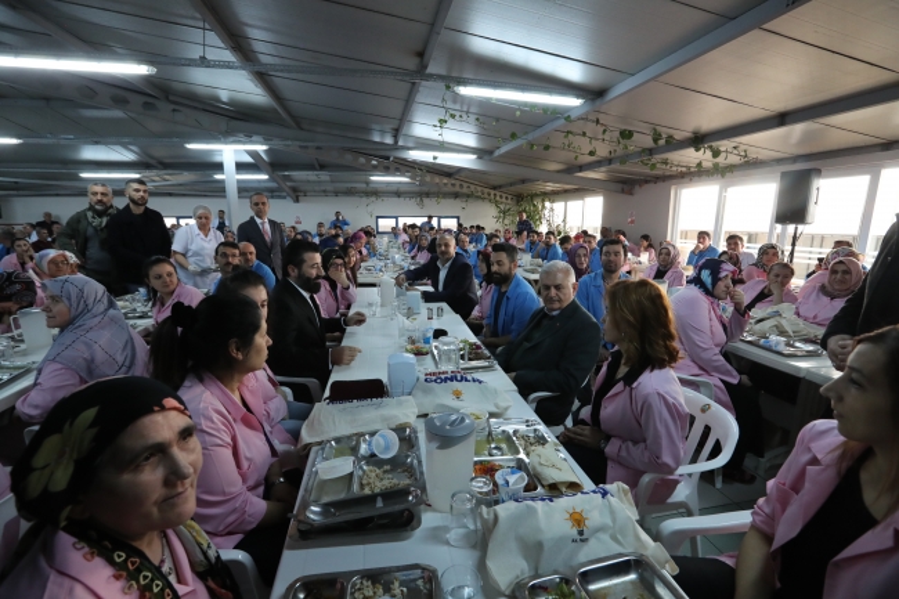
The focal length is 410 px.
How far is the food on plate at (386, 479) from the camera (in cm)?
127.4
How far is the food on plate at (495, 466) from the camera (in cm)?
133.3
